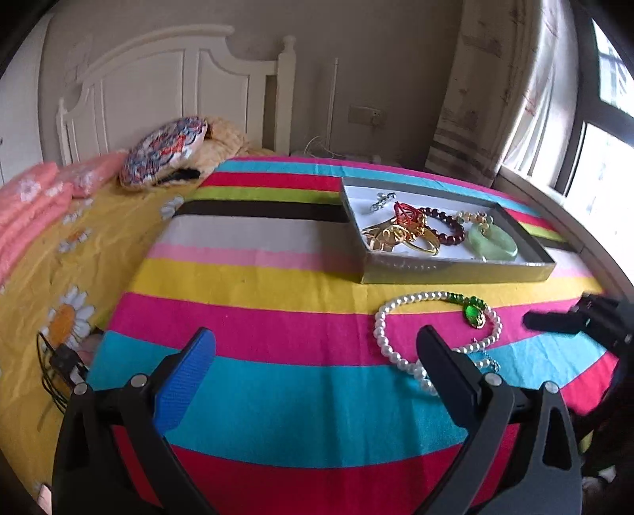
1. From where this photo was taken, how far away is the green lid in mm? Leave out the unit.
no green lid in this image
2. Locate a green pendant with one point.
(474, 312)
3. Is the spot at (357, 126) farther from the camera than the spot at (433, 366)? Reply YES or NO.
YES
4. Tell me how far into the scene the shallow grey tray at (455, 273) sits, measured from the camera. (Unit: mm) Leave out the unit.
201
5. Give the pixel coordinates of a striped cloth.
(277, 324)
